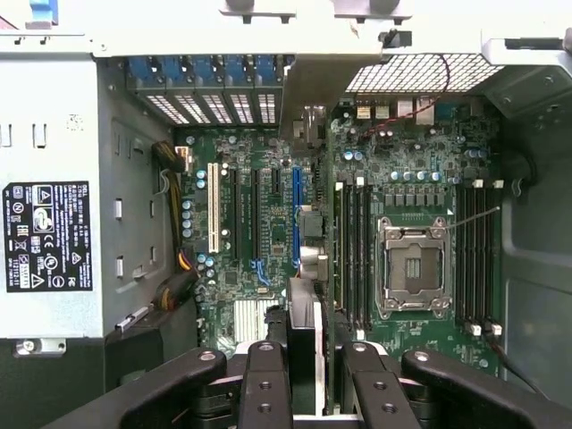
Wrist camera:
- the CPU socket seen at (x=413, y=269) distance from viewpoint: 35 cm
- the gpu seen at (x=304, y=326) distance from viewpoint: 12 cm
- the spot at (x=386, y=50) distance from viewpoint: 20 cm
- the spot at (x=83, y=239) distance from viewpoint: 21 cm
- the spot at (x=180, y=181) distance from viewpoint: 35 cm
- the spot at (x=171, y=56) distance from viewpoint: 22 cm
